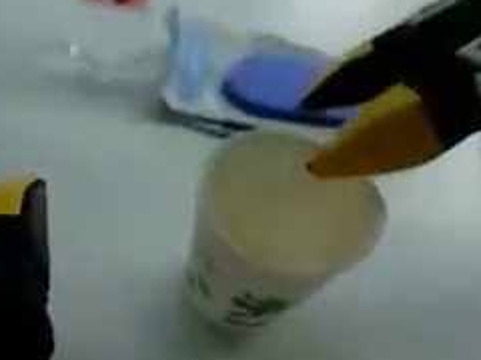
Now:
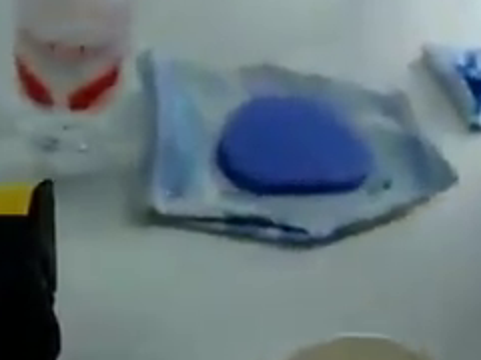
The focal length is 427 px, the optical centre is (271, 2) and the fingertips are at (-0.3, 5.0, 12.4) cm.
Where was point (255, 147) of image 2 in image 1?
[255, 83]
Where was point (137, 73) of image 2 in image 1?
[165, 27]
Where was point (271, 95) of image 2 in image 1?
[274, 54]
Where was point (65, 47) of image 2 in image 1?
out of view
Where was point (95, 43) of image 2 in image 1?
out of view
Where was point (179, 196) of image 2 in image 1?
[188, 103]
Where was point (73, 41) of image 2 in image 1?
out of view
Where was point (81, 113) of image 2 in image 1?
[121, 7]
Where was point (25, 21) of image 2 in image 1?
out of view
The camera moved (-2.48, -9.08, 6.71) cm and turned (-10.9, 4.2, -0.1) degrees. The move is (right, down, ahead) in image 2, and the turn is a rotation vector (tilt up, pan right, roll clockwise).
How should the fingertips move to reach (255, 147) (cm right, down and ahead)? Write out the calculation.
In image 1: (255, 83)
Lens distortion: small
With the camera's turn undone = (255, 83) rotated by (10.9, -4.2, 0.1) degrees = (224, 1)
Shift in y = 1 − 147 = -146 px
Pixels from centre = 1 − 2 = -1 px
Depth = (focal length × move down − pixels from centre × move ahead) ÷ shift = (427 × (-9.08) − (-1) × 6.71) ÷ (-146) = (-3877.16 − (-6.71)) ÷ (-146) = -3870.45 ÷ (-146) = 26.5 cm
Right of the camera ≈ -1.0 cm
Down from the camera ≈ 9.4 cm
Offset = (right, down, depth) − fingertips = (-1.0, 9.4, 26.5) − (-0.3, 5.0, 12.4) = (-0.7, 4.4, 14.1) cm
Is that point where the fingertips would close? no
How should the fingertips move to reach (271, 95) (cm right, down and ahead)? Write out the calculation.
In image 1: (274, 54)
Lens distortion: small
With the camera's turn undone = (274, 54) rotated by (10.9, -4.2, 0.1) degrees = (243, -28)
Shift in y = -28 − 95 = -123 px
Pixels from centre = -28 − 2 = -30 px
Depth = (focal length × move down − pixels from centre × move ahead) ÷ shift = (427 × (-9.08) − (-30) × 6.71) ÷ (-123) = (-3877.16 − (-201.3)) ÷ (-123) = -3675.86 ÷ (-123) = 29.9 cm
Right of the camera = (x − centre x) × depth ÷ focal length = (271 − 271) × 29.9 ÷ 427 = 0.0 cm
Down from the camera = (y − centre y) × depth ÷ focal length = (95 − 2) × 29.9 ÷ 427 = 6.5 cm
Offset = (right, down, depth) − fingertips = (0.0, 6.5, 29.9) − (-0.3, 5.0, 12.4) = (0.3, 1.5, 17.5) cm
Is that point where the fingertips would close? no
